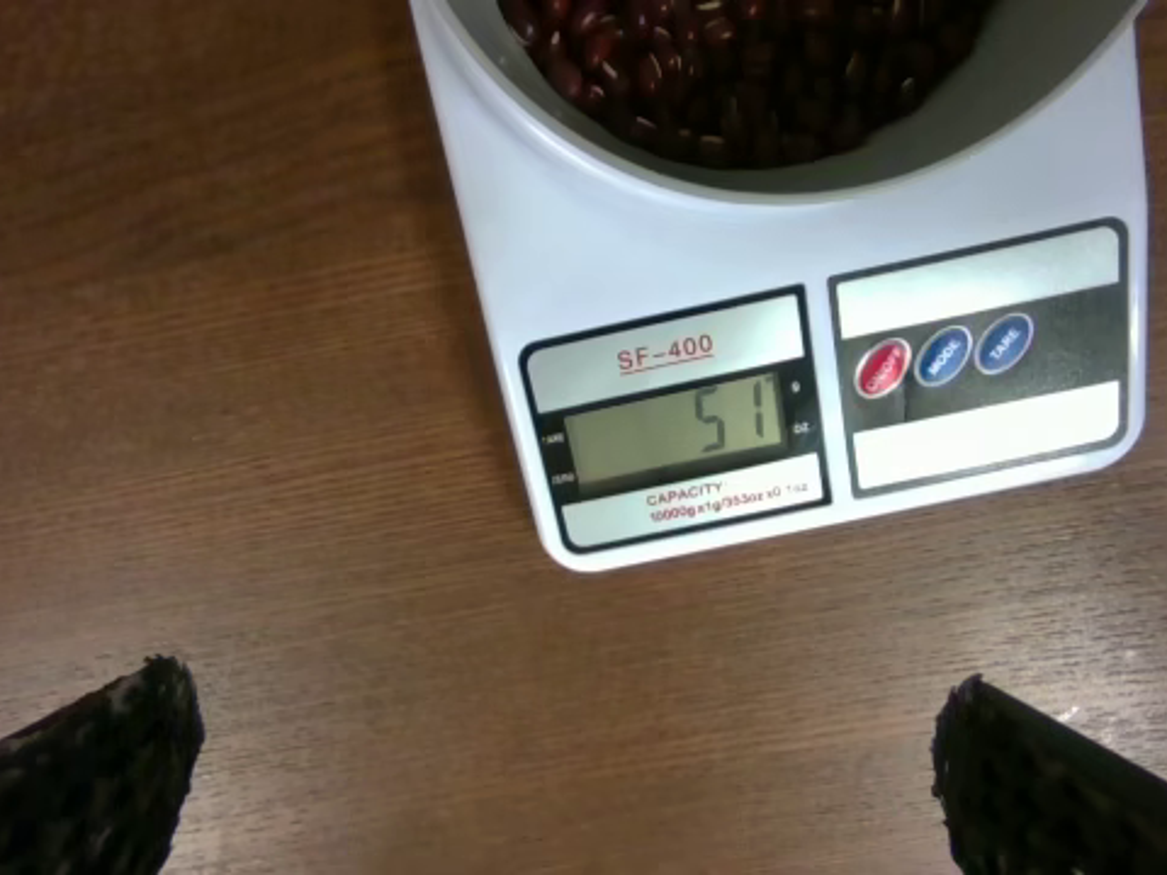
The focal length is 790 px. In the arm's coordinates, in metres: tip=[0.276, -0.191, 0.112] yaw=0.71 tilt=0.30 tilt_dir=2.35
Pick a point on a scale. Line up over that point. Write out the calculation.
Scale: pixel (788, 368)
Where the gripper would land: (588, 511)
Offset right in the picture: about 0.047 m
Offset up in the picture: about 0.036 m
Picture right, in the arm's axes = (cos(yaw), sin(yaw)) = (cos(0.71), sin(0.71)) = (0.758, 0.652)
Picture up, in the arm's axes = (-sin(yaw), cos(yaw)) = (-0.652, 0.758)
Move = offset right * picture right + offset up * picture up = 0.047 * (0.758, 0.652) + 0.036 * (-0.652, 0.758) = (0.012, 0.058) m
Target = tip + move = (0.276, -0.191) + (0.012, 0.058) = (0.288, -0.133) m
Distance to move = sqrt(0.012^2 + 0.058^2) = 0.059 m
Lined up to begin with (within 0.02 m)? 0.059 >= 0.02, so no
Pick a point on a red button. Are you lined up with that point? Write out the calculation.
Red button: pixel (886, 363)
Where the gripper would land: (588, 511)
Offset right in the picture: about 0.070 m
Offset up in the picture: about 0.039 m
Picture right, in the arm's axes = (cos(yaw), sin(yaw)) = (cos(0.71), sin(0.71)) = (0.758, 0.652)
Picture up, in the arm's axes = (-sin(yaw), cos(yaw)) = (-0.652, 0.758)
Move = offset right * picture right + offset up * picture up = 0.070 * (0.758, 0.652) + 0.039 * (-0.652, 0.758) = (0.028, 0.075) m
Target = tip + move = (0.276, -0.191) + (0.028, 0.075) = (0.304, -0.116) m
Distance to move = sqrt(0.028^2 + 0.075^2) = 0.080 m
Lined up (within 0.02 m)? 0.080 >= 0.02, so no
